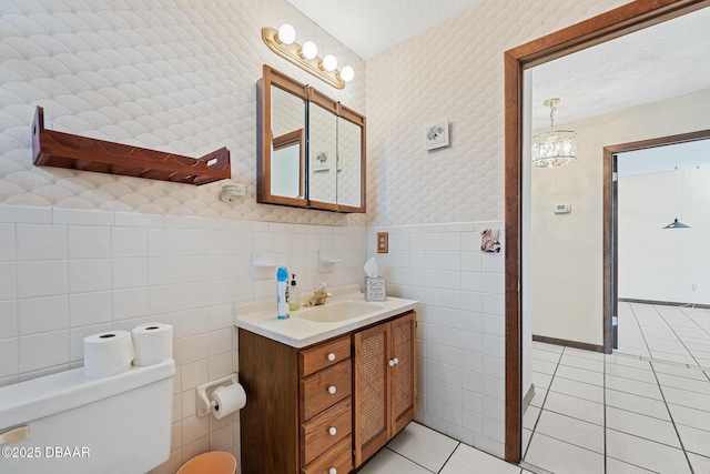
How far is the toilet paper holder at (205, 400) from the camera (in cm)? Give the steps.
Opposite edges: (234, 372), (197, 416)
True size ≈ 25.4 cm
Apparent size = √((234 - 197)² + (416 - 372)²) = 57 px
Focal length ≈ 300 px
Depth = focal length · true size / apparent size = 300 · 25.4 / 57 = 133.7 cm
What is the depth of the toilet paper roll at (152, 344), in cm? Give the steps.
Opposite edges: (151, 322), (151, 365)
True size ≈ 14.7 cm
Apparent size = 365 - 322 = 43 px
Depth = focal length · true size / apparent size = 300 · 14.7 / 43 = 102.6 cm
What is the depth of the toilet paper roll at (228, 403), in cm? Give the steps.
Opposite edges: (212, 408), (245, 392)
True size ≈ 16.2 cm
Apparent size = √((245 - 212)² + (408 - 392)²) = 37 px
Depth = focal length · true size / apparent size = 300 · 16.2 / 37 = 131.4 cm
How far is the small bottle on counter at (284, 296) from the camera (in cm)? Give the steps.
Opposite edges: (283, 266), (283, 319)
True size ≈ 26.4 cm
Apparent size = 319 - 266 = 53 px
Depth = focal length · true size / apparent size = 300 · 26.4 / 53 = 149.4 cm
